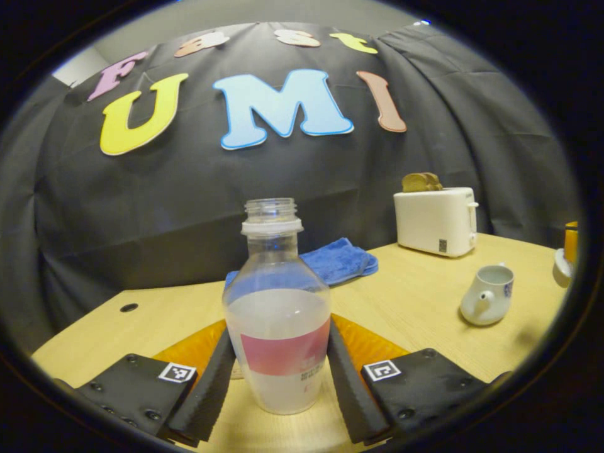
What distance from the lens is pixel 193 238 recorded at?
49.0cm

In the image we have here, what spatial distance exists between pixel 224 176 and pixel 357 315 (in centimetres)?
46.4

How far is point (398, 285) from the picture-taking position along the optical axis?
1.142 ft

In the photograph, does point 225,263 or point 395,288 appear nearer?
point 395,288

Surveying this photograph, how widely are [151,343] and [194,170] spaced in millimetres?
476

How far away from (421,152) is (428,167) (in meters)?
0.064

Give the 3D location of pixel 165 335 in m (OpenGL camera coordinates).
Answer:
(-0.247, -0.234, -0.257)

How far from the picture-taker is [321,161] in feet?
1.714

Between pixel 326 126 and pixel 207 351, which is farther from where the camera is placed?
pixel 326 126

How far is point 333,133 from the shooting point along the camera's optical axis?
513 mm

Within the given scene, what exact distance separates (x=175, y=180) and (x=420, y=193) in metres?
0.640

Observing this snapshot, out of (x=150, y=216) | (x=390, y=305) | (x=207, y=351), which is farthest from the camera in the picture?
(x=150, y=216)

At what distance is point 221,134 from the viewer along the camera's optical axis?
18.13 inches

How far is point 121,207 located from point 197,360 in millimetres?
619

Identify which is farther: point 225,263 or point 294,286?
point 225,263

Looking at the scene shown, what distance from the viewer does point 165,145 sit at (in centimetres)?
43.2

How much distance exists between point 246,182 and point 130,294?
578mm

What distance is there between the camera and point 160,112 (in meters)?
0.411

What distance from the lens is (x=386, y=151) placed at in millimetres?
559

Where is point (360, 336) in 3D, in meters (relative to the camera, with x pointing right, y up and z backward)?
(0.038, -0.075, -0.102)

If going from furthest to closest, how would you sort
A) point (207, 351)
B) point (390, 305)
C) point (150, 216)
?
point (150, 216)
point (390, 305)
point (207, 351)

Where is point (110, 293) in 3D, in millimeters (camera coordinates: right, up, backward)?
(-700, -285, -448)

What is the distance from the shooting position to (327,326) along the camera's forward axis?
10.2 centimetres
